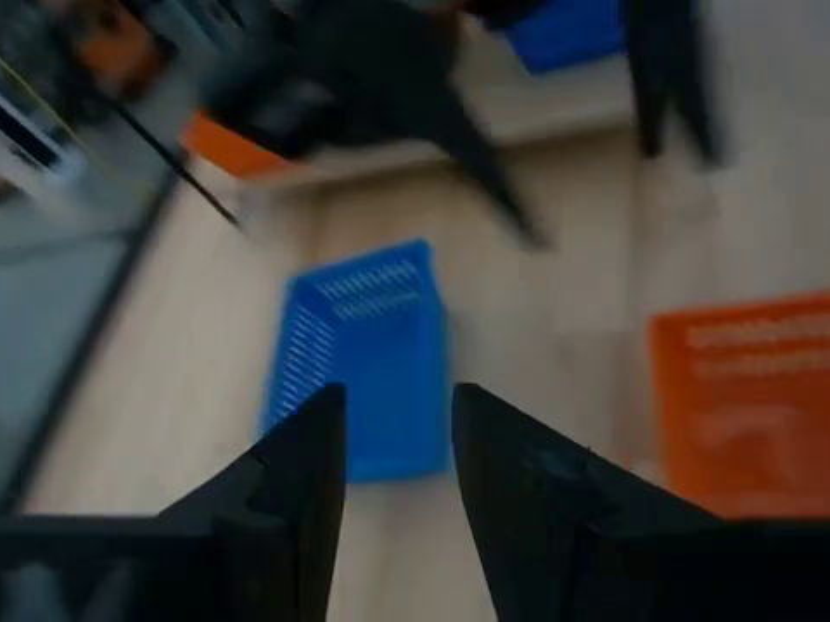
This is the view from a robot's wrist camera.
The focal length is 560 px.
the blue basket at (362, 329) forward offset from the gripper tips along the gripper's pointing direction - 305 mm.
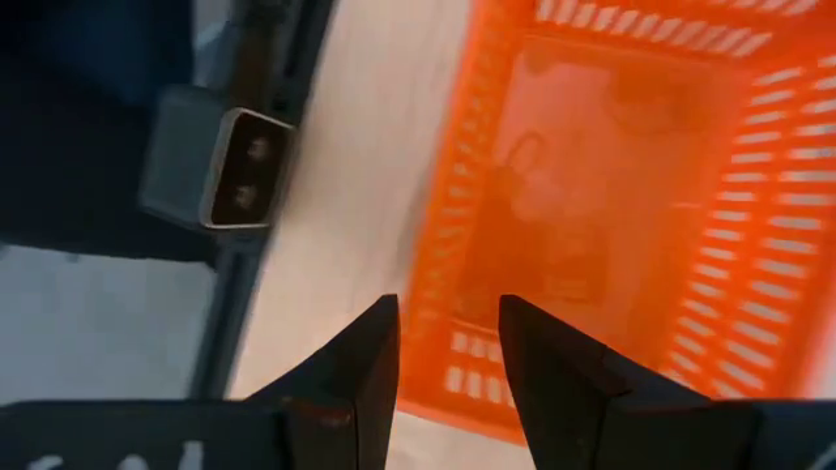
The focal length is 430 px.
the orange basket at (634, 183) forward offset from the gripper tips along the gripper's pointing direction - 68 mm.
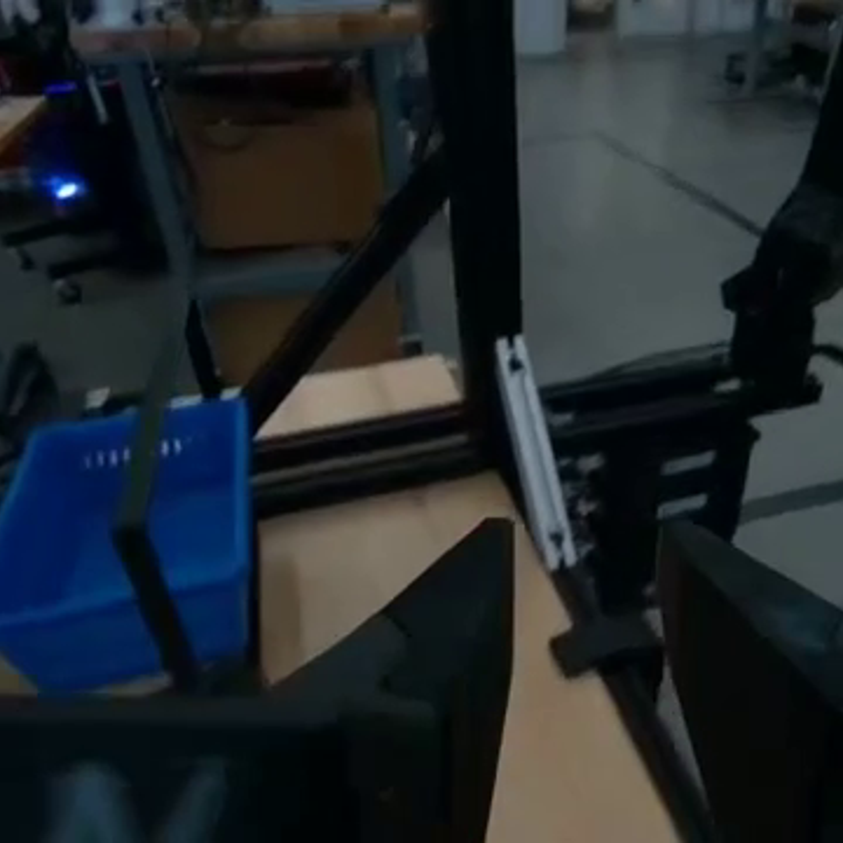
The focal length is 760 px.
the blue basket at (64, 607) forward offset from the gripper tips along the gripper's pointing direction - 177 mm.
